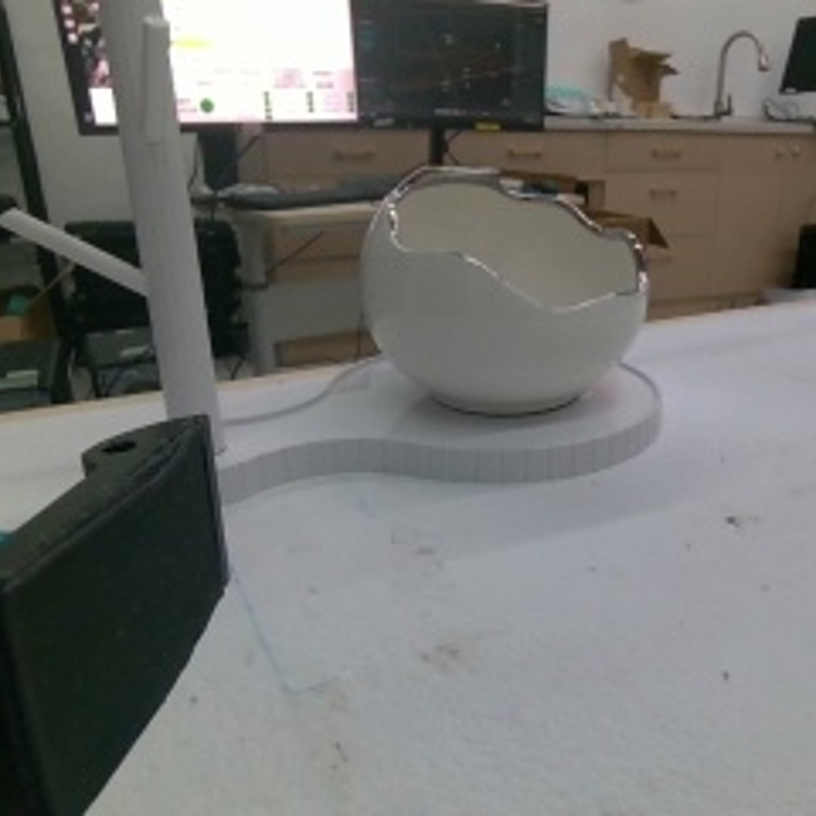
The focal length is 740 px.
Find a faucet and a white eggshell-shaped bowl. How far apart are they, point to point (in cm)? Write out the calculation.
Faucet: at (742, 35), depth: about 312.1 cm
White eggshell-shaped bowl: at (528, 266), depth: about 39.4 cm
Offset across the image: about 182.0 cm
Depth offset = 312.1 - 39.4 = 272.7 cm
Distance = sqrt(offset across the image^2 + depth offset^2) = sqrt(182.0^2 + 272.7^2) = 327.9 cm
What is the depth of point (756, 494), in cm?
29.8
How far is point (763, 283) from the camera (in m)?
3.38
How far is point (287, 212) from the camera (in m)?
1.39
